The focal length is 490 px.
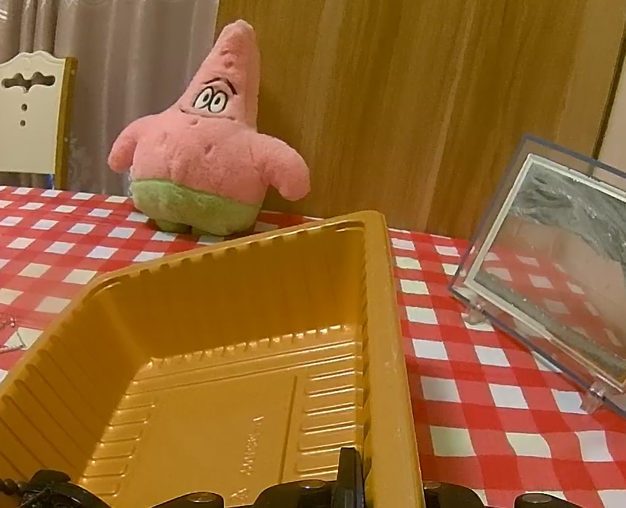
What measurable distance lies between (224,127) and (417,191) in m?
0.25

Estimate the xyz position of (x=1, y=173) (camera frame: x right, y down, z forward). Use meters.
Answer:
(-1.084, -0.323, 1.499)

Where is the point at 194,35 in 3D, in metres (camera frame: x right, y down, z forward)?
(-0.364, -0.669, 1.392)

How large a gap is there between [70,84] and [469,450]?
151.2 centimetres

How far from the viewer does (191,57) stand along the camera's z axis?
1418 millimetres

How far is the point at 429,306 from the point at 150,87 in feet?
4.20

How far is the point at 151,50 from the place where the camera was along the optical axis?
1388 mm

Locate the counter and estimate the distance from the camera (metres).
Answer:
(501, 414), 0.322 metres

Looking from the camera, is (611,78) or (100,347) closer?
(100,347)

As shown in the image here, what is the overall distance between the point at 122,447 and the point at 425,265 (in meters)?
0.39

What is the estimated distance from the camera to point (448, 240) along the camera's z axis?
0.62 metres

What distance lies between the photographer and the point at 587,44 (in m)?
0.52

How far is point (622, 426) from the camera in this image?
0.32 meters

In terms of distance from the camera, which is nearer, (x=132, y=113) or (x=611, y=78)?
(x=611, y=78)

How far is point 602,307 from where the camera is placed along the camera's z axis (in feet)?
1.14

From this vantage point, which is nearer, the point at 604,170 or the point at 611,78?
the point at 604,170

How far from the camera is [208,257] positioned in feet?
1.00

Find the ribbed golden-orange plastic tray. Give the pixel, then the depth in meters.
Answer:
(259,347), 0.294 meters

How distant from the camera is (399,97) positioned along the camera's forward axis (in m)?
0.58
